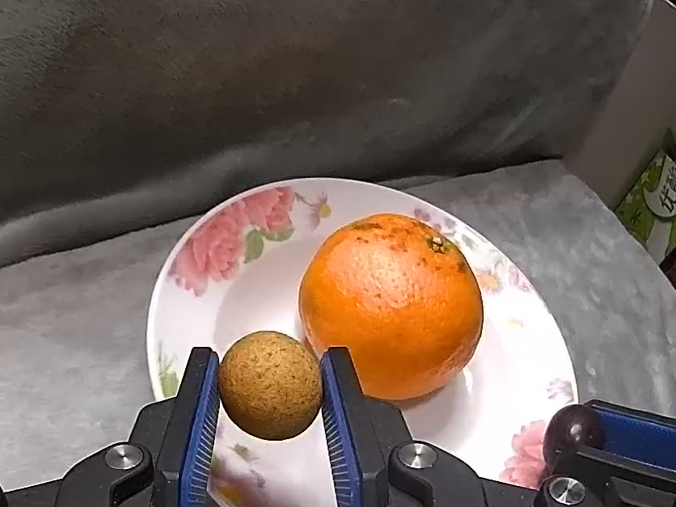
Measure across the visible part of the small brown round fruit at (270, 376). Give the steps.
Physical size ≈ 2.6 cm
Opposite edges: (270, 331), (270, 441)
Size in pixels = 441 − 331 = 110 px
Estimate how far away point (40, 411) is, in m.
0.158
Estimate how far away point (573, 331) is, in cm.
24.3
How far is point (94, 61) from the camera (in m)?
0.160
